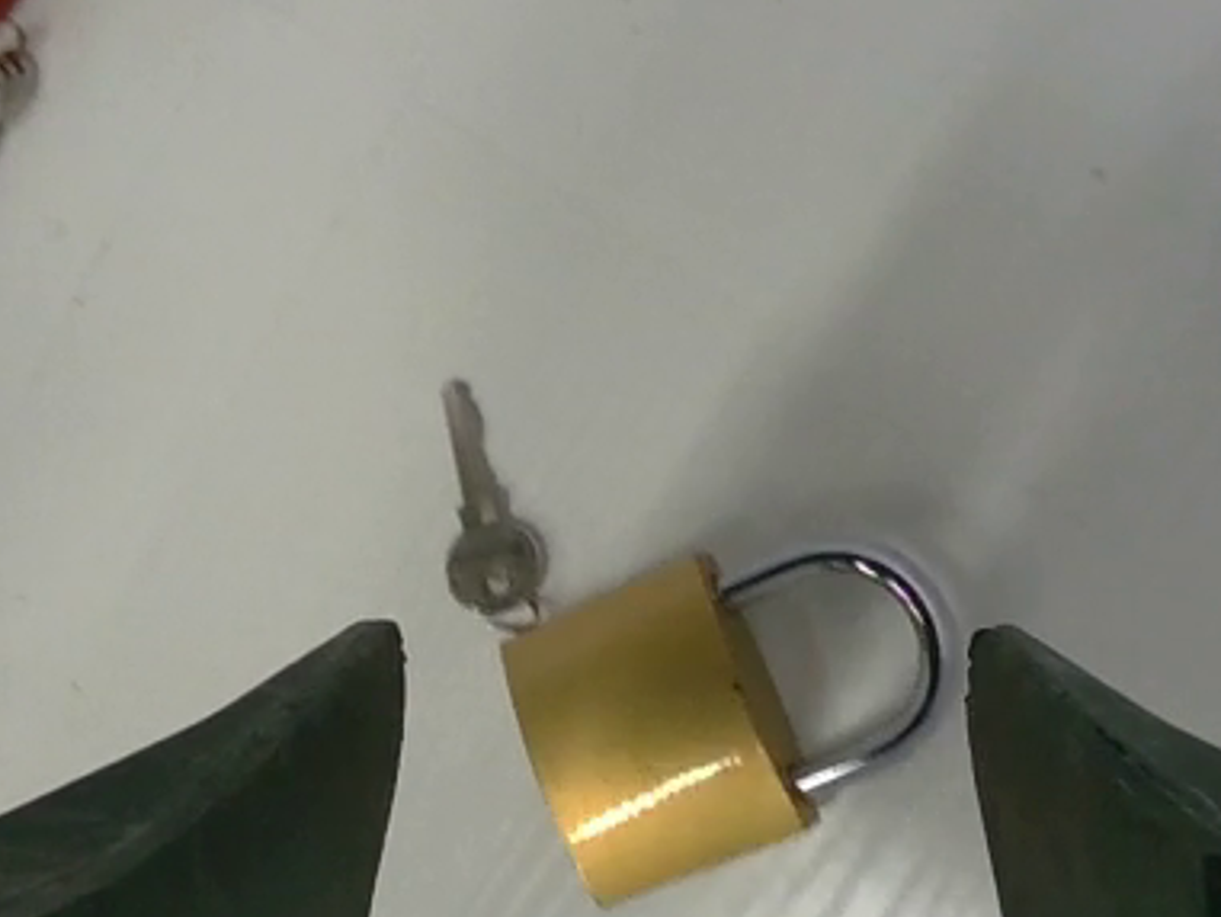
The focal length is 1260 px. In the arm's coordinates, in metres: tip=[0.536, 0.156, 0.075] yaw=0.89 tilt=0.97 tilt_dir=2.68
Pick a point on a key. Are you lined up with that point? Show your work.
Key: at (498, 562)
Spot straight below the gripper: (807, 633)
Gap right in the picture ≈ -0.058 m
Gap up in the picture ≈ 0.012 m
Picture right, in the arm's axes = (cos(yaw), sin(yaw)) = (cos(0.89), sin(0.89)) = (0.629, 0.777)
Picture up, in the arm's axes = (-sin(yaw), cos(yaw)) = (-0.777, 0.629)
Move = gap right * picture right + gap up * picture up = -0.058 * (0.629, 0.777) + 0.012 * (-0.777, 0.629) = (-0.046, -0.038) m
Target = tip + move = (0.536, 0.156) + (-0.046, -0.038) = (0.490, 0.118) m
Distance to move = sqrt((-0.046)^2 + (-0.038)^2) = 0.060 m
Lined up (within 0.02 m)? 0.060 >= 0.02, so no
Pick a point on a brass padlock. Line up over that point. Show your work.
Brass padlock: at (668, 764)
Spot straight below the gripper: (807, 633)
Gap right in the picture ≈ -0.020 m
Gap up in the picture ≈ -0.020 m
Picture right, in the arm's axes = (cos(yaw), sin(yaw)) = (cos(0.89), sin(0.89)) = (0.629, 0.777)
Picture up, in the arm's axes = (-sin(yaw), cos(yaw)) = (-0.777, 0.629)
Move = gap right * picture right + gap up * picture up = -0.020 * (0.629, 0.777) + (-0.020) * (-0.777, 0.629) = (0.003, -0.028) m
Target = tip + move = (0.536, 0.156) + (0.003, -0.028) = (0.539, 0.128) m
Distance to move = sqrt(0.003^2 + (-0.028)^2) = 0.028 m
Already lined up (within 0.02 m)? 0.028 >= 0.02, so no
